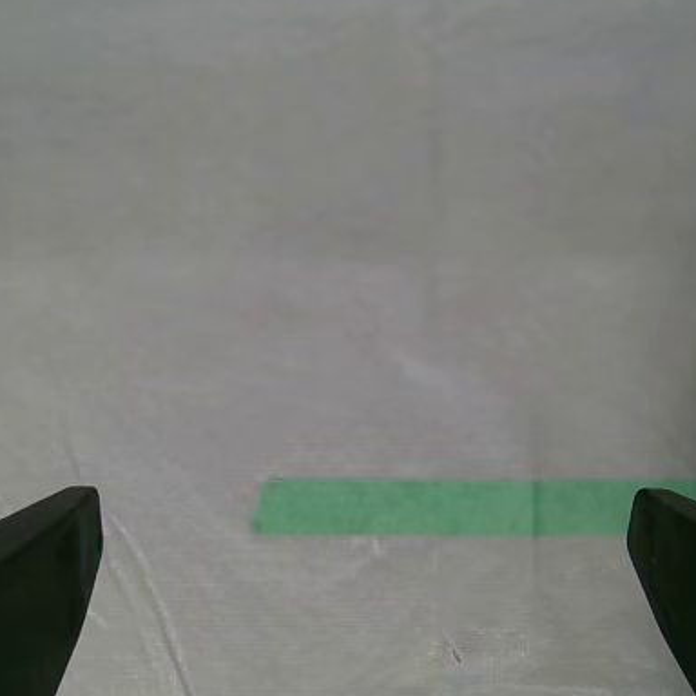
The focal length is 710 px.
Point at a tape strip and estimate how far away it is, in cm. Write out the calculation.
Position in the image: (312, 508)
Edge pixels: (508, 483), (508, 535)
Apparent size = 535 − 483 = 52 px
Real size ≈ 1.8 cm
Depth = focal length × real size ÷ apparent size = 710 × 1.8 ÷ 52 = 24.6 cm
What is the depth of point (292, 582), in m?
0.24
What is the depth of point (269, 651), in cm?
24.0
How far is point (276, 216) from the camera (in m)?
0.24
